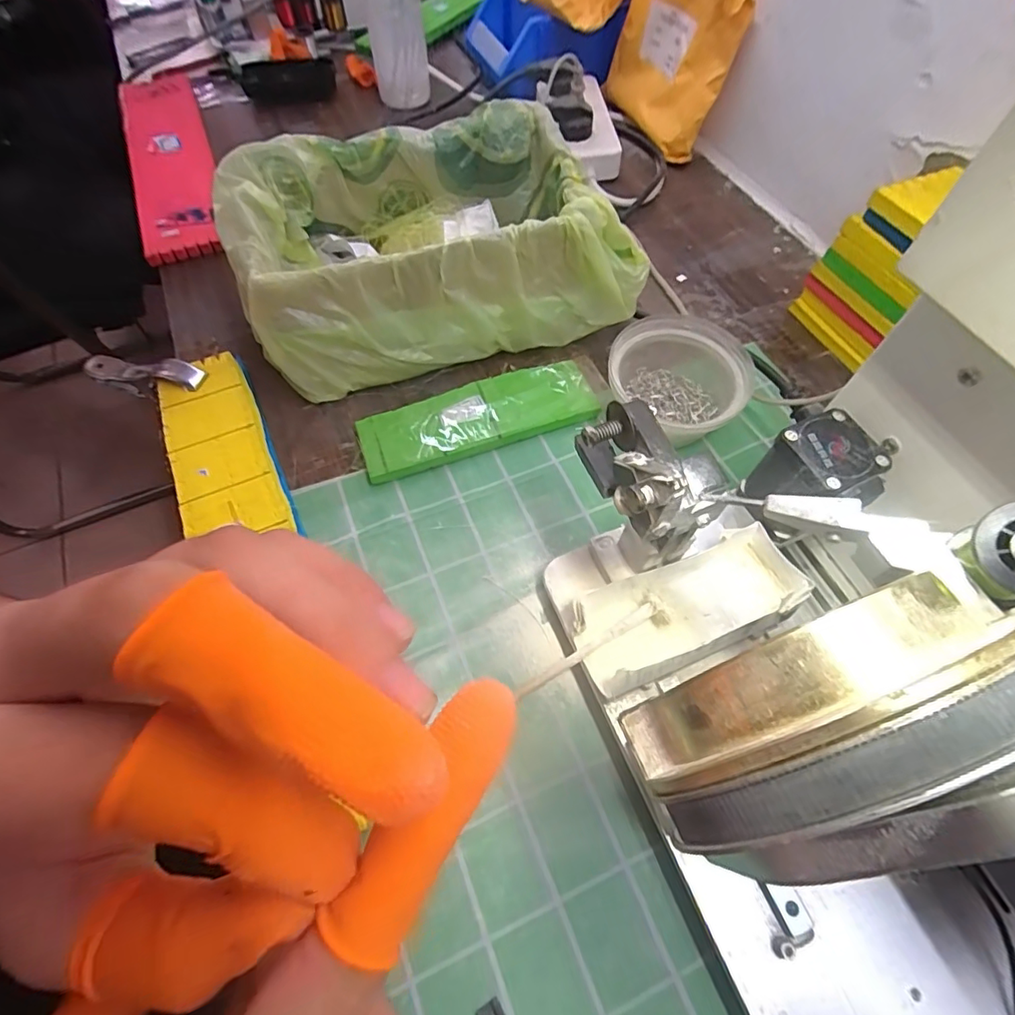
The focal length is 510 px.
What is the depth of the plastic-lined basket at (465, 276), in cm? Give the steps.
Edge pixels: (239, 301), (616, 211)
Real size ~ 30.9 cm
Size in the image = sqrt((616 - 239)**2 + (301 - 211)**2) = 388 px
Depth = focal length * real size / size in the image = 510 * 30.9 / 388 = 40.6 cm
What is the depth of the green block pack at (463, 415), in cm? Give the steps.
Edge pixels: (360, 453), (589, 383)
Real size ~ 18.0 cm
Size in the image = sqrt((589 - 360)**2 + (453 - 383)**2) = 239 px
Depth = focal length * real size / size in the image = 510 * 18.0 / 239 = 38.4 cm
